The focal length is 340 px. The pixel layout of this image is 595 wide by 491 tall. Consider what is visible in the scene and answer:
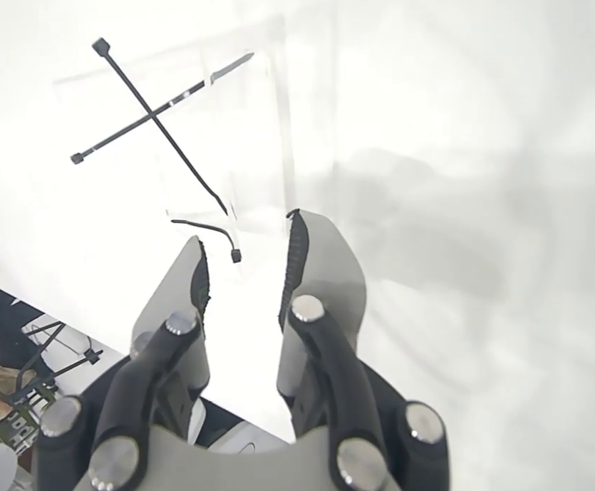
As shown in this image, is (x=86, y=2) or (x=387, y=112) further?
(x=86, y=2)

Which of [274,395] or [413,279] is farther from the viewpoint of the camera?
[274,395]

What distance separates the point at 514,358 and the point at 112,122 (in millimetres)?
243

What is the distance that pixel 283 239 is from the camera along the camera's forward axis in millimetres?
173

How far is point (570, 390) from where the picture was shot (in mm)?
148

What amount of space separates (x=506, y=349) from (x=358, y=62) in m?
0.131

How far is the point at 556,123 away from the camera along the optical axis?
110 millimetres

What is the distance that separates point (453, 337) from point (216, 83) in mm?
160

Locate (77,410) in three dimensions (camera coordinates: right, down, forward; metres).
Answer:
(-0.046, 0.035, 0.061)

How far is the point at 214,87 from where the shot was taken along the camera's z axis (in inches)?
5.81

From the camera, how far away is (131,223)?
226 mm

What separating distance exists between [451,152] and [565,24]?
1.60 inches

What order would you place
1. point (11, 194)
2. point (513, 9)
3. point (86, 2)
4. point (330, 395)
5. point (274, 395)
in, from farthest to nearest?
1. point (11, 194)
2. point (274, 395)
3. point (86, 2)
4. point (513, 9)
5. point (330, 395)

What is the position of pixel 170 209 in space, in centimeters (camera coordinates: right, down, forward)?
(-8.2, -2.4, 20.0)

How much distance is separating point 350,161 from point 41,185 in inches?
11.22

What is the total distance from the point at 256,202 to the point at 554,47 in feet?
0.389

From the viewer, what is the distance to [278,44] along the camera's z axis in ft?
0.420

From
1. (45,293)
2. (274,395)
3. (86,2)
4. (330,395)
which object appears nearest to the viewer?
(330,395)

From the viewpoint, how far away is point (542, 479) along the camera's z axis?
174 mm

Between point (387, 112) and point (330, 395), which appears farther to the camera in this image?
point (387, 112)

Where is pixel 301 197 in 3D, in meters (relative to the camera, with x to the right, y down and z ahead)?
(0.002, -0.024, 0.157)

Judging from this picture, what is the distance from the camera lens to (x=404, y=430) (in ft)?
0.222

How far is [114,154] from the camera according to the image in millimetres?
200
